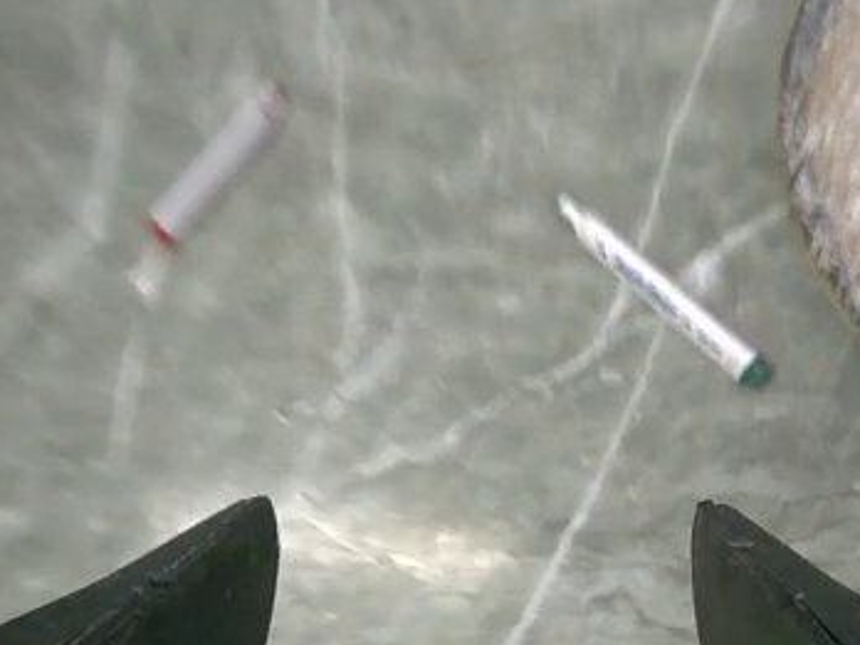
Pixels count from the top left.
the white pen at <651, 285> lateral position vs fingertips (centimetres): right by 6
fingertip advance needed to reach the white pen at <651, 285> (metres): 0.19
